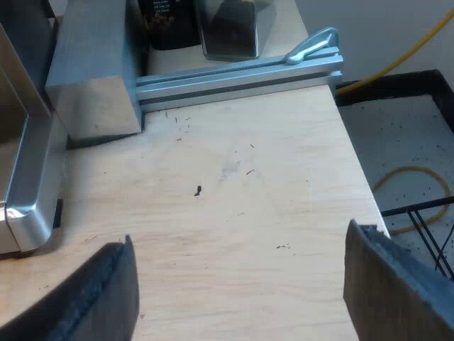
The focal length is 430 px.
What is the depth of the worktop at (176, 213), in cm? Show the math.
Actual size ≈ 30.5 cm
Edge pixels: (63, 213), (378, 213)
Size in the image = 378 − 63 = 315 px
Depth = focal length × actual size / size in the image = 430 × 30.5 / 315 = 41.6 cm
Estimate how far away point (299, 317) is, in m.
0.339
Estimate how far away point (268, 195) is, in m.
0.423
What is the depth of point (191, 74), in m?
0.512
